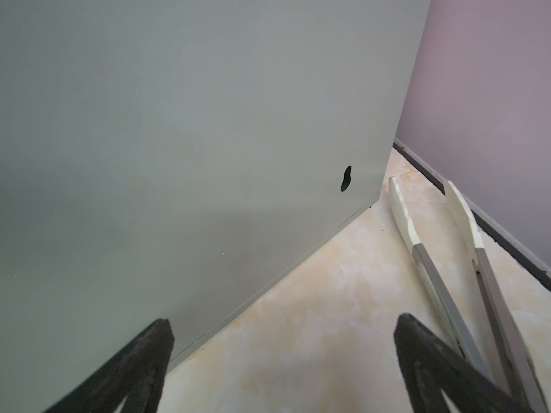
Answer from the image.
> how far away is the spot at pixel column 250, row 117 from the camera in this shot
Approx. 0.110 metres
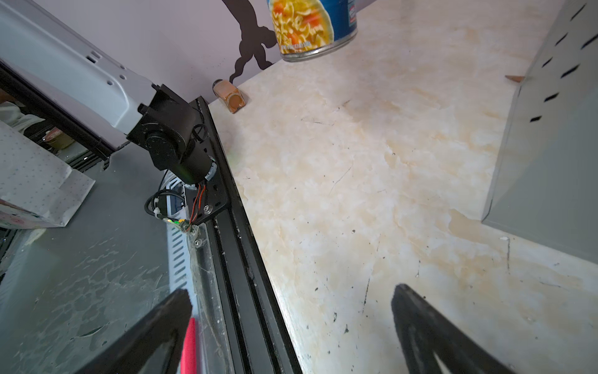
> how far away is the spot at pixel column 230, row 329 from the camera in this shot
Approx. 0.239 metres
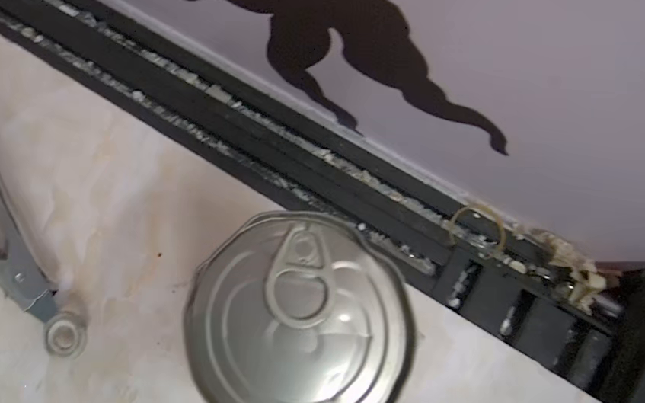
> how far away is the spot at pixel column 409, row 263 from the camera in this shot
Approx. 0.315 metres
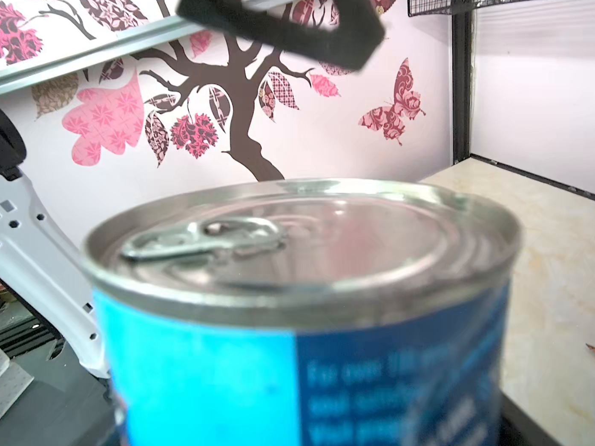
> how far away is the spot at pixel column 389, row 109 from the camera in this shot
Approx. 0.665 metres
